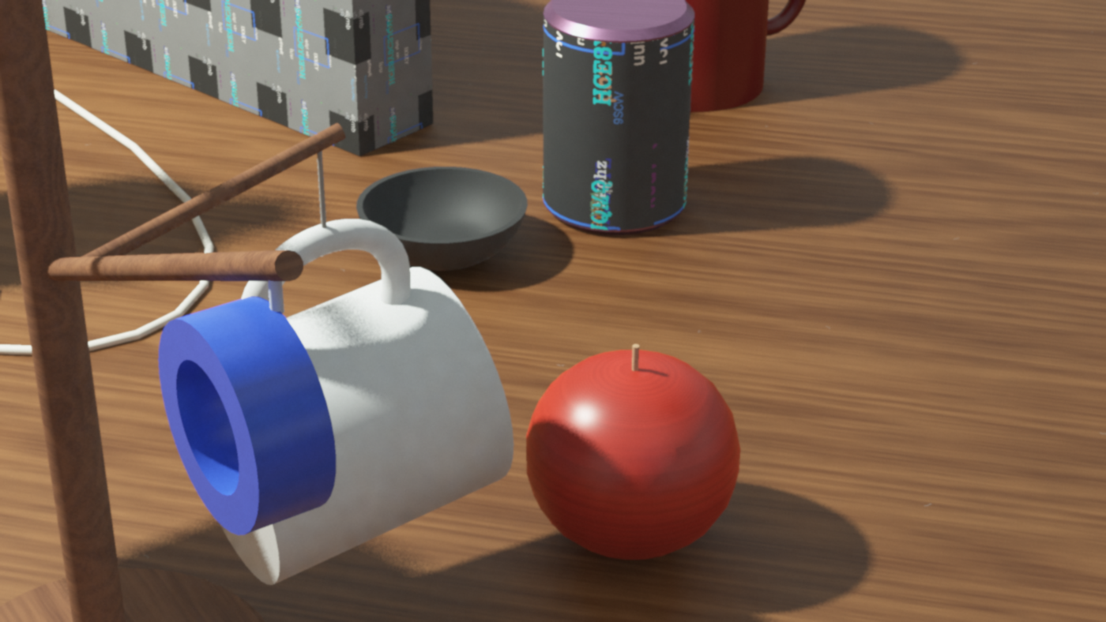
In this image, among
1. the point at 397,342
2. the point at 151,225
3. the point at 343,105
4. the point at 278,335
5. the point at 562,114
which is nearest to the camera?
the point at 278,335

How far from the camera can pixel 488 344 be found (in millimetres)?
871

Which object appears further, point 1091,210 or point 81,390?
point 1091,210

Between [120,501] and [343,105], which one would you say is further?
[343,105]

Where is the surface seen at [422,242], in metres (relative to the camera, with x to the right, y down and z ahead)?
(-0.061, -0.032, 0.899)

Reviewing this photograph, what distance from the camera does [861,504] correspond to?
30.10 inches

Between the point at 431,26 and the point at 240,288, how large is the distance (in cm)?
34.8

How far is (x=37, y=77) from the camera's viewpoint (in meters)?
0.541

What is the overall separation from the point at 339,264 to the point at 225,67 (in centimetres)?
21.0

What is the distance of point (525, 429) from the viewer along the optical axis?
81.1 cm

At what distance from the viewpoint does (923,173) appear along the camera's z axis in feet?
3.376

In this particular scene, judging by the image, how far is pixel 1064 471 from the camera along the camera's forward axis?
78.5 centimetres

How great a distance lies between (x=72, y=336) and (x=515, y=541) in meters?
0.222

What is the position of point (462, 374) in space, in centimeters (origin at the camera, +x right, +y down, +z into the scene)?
(-3.0, 2.1, 64.4)

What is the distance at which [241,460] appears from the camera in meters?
0.418

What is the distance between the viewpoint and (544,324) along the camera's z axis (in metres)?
0.887

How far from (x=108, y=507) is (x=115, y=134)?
475mm
